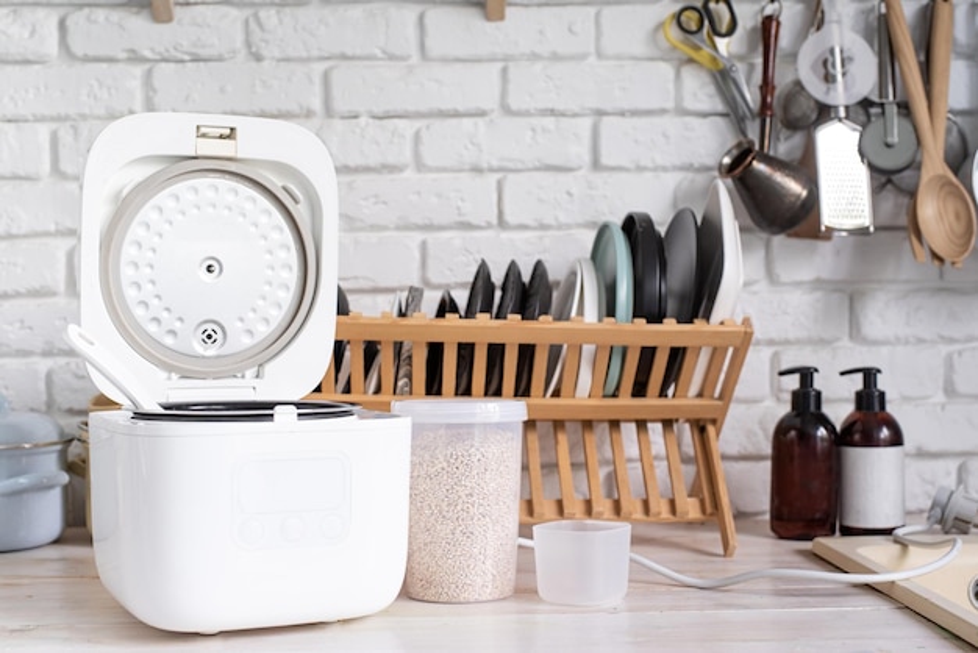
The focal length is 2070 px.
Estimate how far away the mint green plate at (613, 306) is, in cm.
204.8
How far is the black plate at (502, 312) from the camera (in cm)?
203.9
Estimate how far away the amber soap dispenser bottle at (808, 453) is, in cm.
207.5
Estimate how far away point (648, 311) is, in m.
2.040
